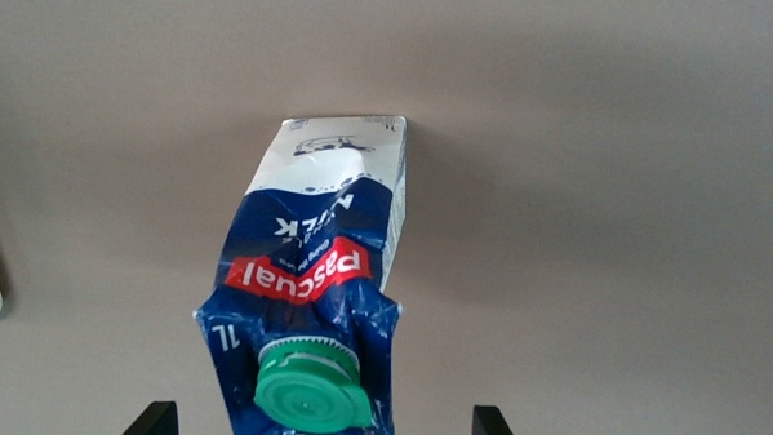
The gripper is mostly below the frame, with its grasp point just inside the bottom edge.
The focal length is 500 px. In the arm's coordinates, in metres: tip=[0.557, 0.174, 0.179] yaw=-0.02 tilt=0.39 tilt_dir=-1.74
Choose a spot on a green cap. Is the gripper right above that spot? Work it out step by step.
Green cap: pixel (310, 389)
Spot straight below the gripper: (330, 417)
Gap right in the image ≈ -0.003 m
Gap up in the image ≈ 0.025 m
Image right, in the arm's axes = (cos(yaw), sin(yaw)) = (cos(-0.02), sin(-0.02)) = (1.000, -0.020)
Image up, in the arm's axes = (-sin(yaw), cos(yaw)) = (0.020, 1.000)
Move = gap right × image right + gap up × image up = -0.003 × (1.000, -0.020) + 0.025 × (0.020, 1.000) = (-0.003, 0.025) m
Target = tip + move = (0.557, 0.174) + (-0.003, 0.025) = (0.554, 0.199) m
Distance to move = √((-0.003)² + 0.025²) = 0.025 m
Lined up (within 0.02 m)? 0.025 ≥ 0.02, so no
